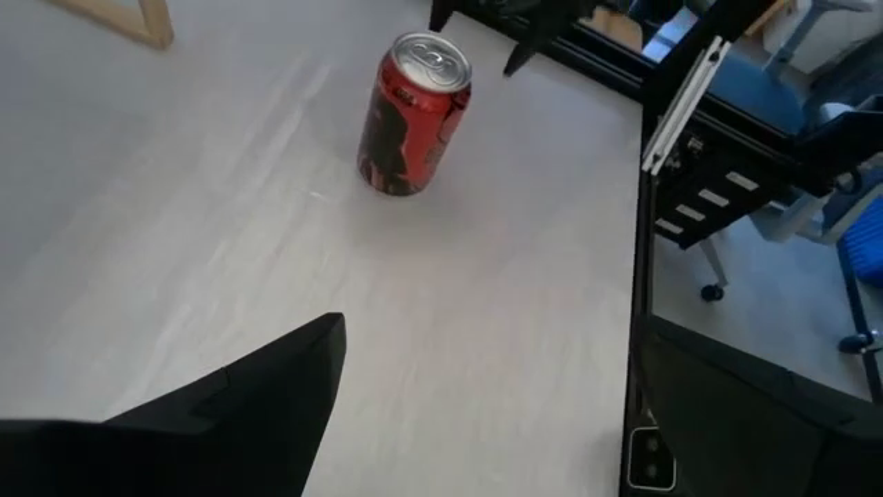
Give me the width of the can at pixel (421, 91), please. 6.4 cm, roughly.
Estimate the distance between the camera and the can at pixel (421, 91). Maybe 28.9 cm.
How long does the can at pixel (421, 91) measure from end to end? Maybe 12.8 cm.
